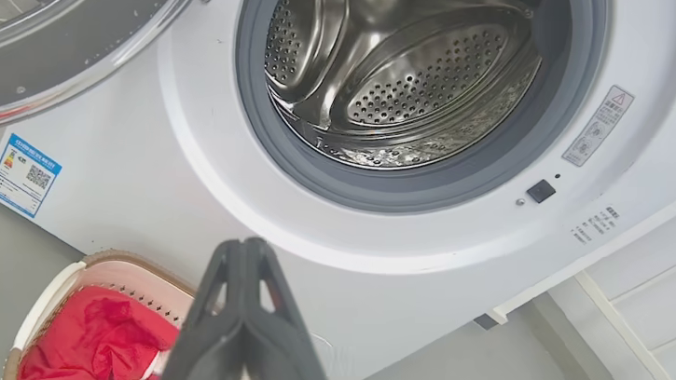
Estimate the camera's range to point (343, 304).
617 millimetres
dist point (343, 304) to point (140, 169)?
315 millimetres
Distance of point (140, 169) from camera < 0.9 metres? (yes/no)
yes
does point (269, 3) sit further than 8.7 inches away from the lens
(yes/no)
yes
